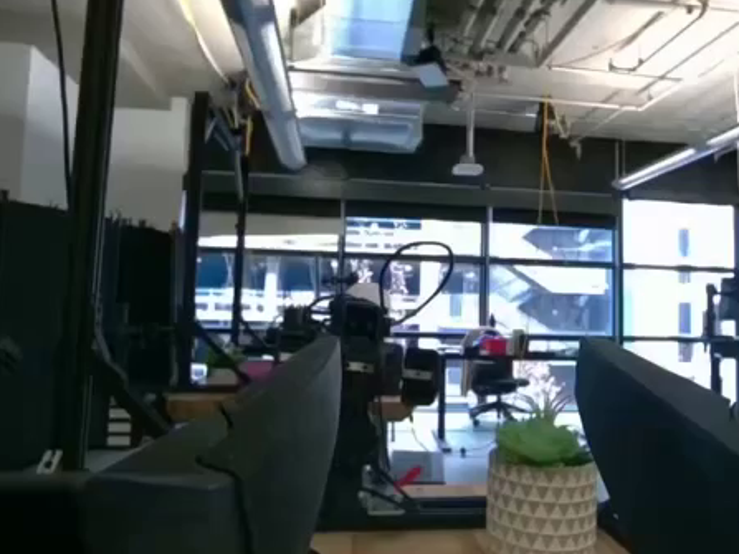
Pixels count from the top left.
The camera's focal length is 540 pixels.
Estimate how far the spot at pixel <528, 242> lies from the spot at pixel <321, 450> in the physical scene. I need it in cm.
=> The distance from the spot at pixel <321, 450> to the spot at pixel <528, 242> is 516.1 centimetres.
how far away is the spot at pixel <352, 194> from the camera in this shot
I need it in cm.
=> Along the camera's viewing axis, the spot at pixel <352, 194> is 511.8 centimetres out.
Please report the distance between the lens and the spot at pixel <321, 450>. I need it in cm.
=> From where the picture was taken, the spot at pixel <321, 450> is about 9.0 centimetres away.
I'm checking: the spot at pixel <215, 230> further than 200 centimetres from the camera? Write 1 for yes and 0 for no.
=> 1
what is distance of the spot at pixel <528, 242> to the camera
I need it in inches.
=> From the lens, the spot at pixel <528, 242> is about 197.2 inches away.
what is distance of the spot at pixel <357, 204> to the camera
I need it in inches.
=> Measured from the camera, the spot at pixel <357, 204> is 201.7 inches away.
